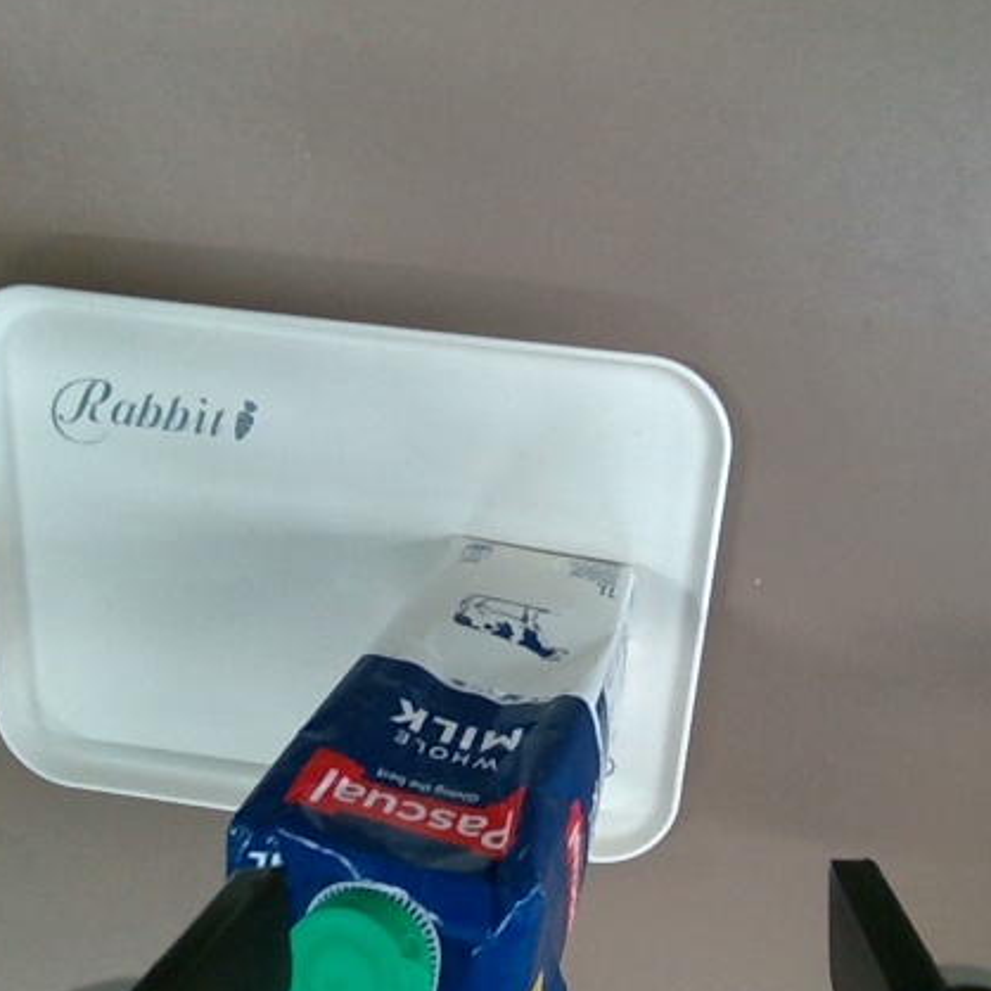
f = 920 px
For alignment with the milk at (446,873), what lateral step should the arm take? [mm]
left 26 mm
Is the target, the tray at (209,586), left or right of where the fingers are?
left
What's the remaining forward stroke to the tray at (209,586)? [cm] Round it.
23 cm
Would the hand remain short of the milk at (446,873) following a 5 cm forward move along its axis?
no
